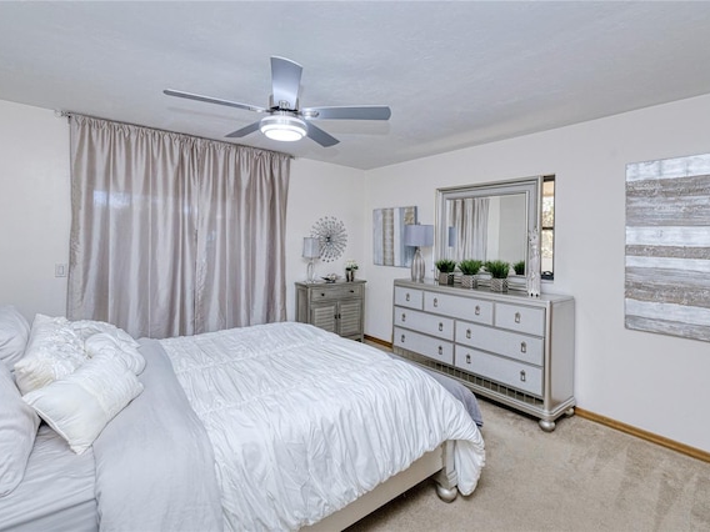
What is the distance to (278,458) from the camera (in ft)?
4.71

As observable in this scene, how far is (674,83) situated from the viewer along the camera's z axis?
235 cm

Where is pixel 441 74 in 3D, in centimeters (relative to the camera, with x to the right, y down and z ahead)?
(56, -123, 229)

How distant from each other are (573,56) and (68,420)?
298cm

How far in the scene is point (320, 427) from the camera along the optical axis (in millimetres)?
1579

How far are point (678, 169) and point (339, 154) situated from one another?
3.15 metres

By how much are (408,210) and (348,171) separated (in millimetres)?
1096

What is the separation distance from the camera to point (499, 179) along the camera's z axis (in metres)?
3.68

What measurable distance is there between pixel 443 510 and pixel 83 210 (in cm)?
370

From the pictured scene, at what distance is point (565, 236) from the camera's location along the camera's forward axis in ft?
10.6

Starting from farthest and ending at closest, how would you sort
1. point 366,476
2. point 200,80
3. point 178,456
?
point 200,80 → point 366,476 → point 178,456

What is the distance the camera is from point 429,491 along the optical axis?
217 centimetres

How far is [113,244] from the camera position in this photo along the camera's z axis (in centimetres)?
332

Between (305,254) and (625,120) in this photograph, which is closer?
(625,120)

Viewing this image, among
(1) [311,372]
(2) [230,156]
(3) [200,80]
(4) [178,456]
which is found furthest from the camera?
(2) [230,156]

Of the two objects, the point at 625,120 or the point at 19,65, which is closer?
the point at 19,65

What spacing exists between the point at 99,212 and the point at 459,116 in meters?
3.35

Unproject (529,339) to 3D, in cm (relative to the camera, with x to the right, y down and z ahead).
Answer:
(146, 61, 299)

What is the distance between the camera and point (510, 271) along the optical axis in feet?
11.8

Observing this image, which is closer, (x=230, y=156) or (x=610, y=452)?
(x=610, y=452)

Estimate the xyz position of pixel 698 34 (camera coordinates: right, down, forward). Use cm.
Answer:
(175, -118, 182)

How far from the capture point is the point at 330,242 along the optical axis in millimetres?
4964

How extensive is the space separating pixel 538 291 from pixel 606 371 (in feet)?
2.79
